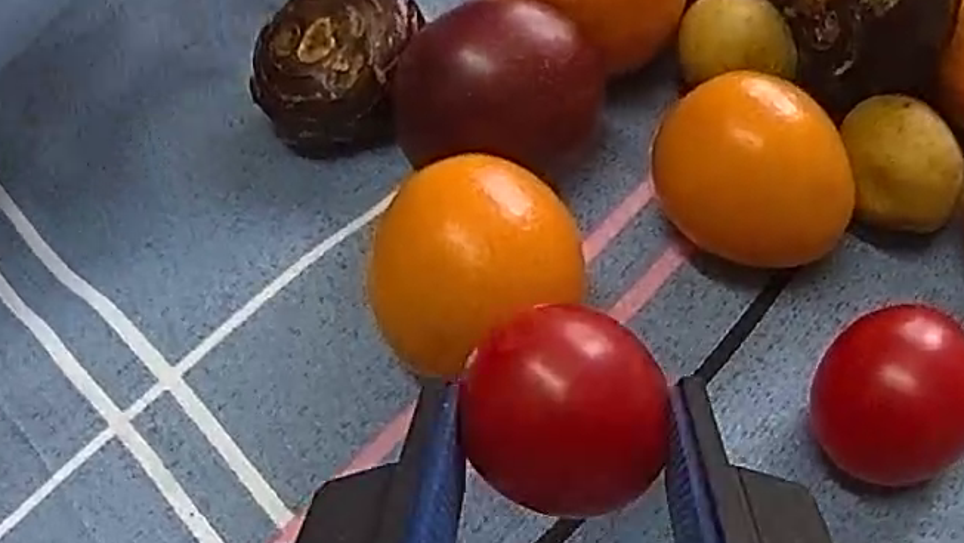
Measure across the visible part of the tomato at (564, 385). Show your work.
True span ≈ 2.8 cm
Endpoints: (564, 305), (564, 517)
Span in the image = 517 - 305 = 212 px
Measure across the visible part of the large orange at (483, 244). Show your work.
True span ≈ 3.7 cm
Endpoints: (372, 311), (559, 199)
Span in the image = sqrt((559 - 372)^2 + (311 - 199)^2) = 218 px
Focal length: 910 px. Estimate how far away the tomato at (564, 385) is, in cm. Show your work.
Distance from the camera = focal length * true span / span in the image = 910 * 2.8 / 212 = 12.0 cm
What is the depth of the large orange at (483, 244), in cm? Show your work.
Distance from the camera = focal length * true span / span in the image = 910 * 3.7 / 218 = 15.4 cm
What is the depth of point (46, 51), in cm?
22.0
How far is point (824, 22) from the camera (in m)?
0.177
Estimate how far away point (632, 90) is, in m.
0.203
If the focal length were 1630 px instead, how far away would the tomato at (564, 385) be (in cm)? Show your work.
Distance from the camera = focal length * true span / span in the image = 1630 * 2.8 / 212 = 21.5 cm
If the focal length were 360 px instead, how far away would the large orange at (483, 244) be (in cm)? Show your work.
Distance from the camera = focal length * true span / span in the image = 360 * 3.7 / 218 = 6.1 cm
